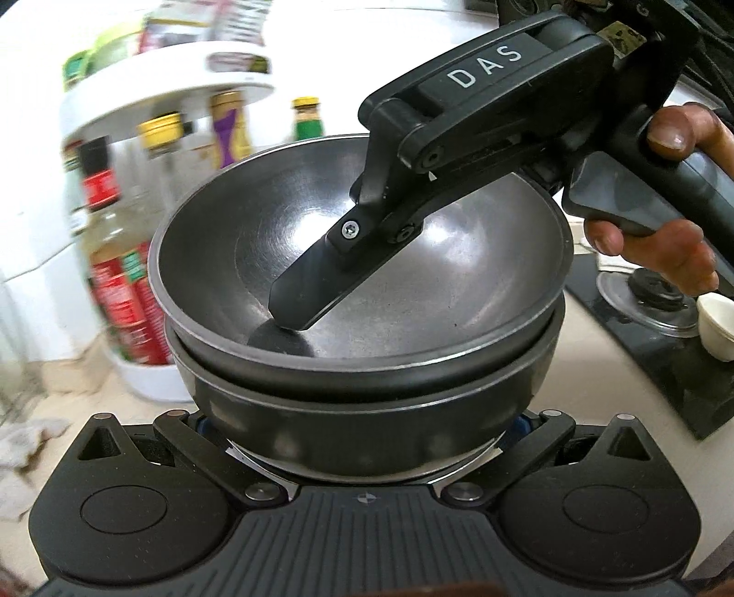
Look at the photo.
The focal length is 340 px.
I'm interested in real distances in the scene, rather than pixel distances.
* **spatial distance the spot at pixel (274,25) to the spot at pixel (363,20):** 0.135 metres
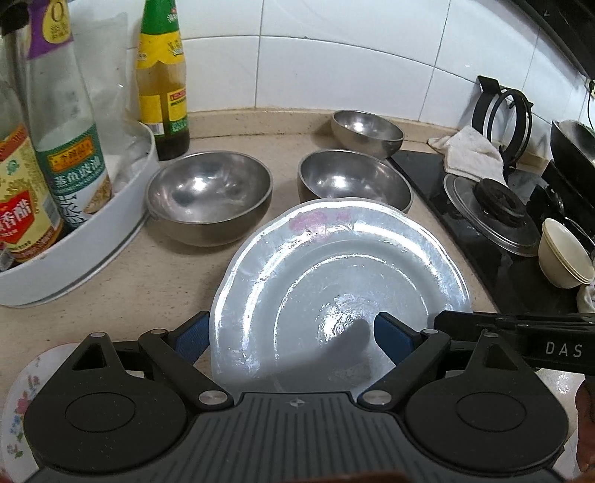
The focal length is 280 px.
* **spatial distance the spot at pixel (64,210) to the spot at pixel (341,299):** 0.243 metres
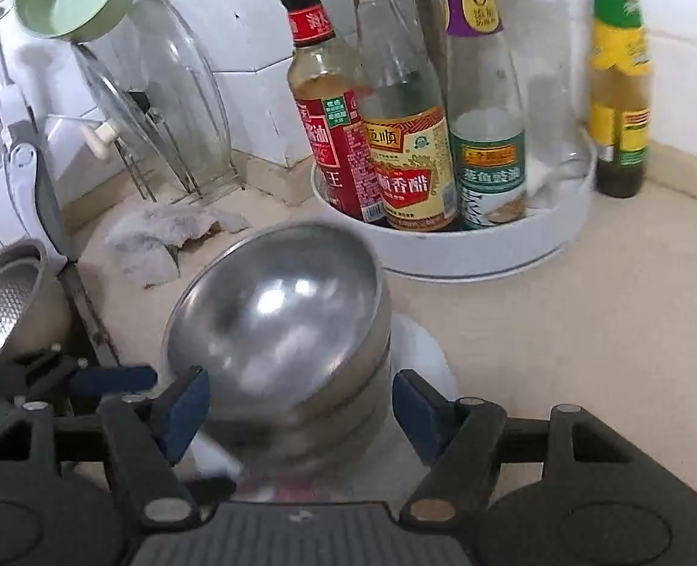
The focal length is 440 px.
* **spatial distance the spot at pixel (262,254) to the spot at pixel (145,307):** 0.273 metres
